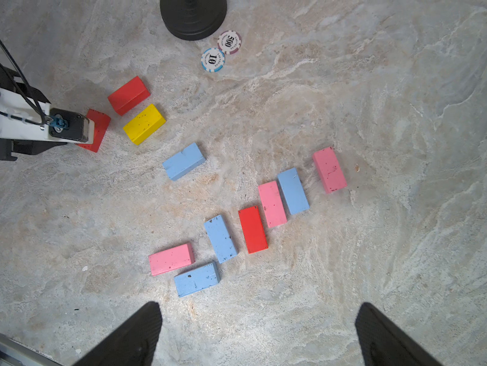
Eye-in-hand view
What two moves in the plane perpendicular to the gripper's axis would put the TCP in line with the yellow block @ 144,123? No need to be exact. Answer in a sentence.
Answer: Aligning the claw with the yellow block @ 144,123 in the gripper's frame takes 18 cm to the left and 3 cm up.
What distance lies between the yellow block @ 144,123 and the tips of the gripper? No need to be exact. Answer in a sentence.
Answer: The yellow block @ 144,123 is located 33 cm from the end effector's fingertips.
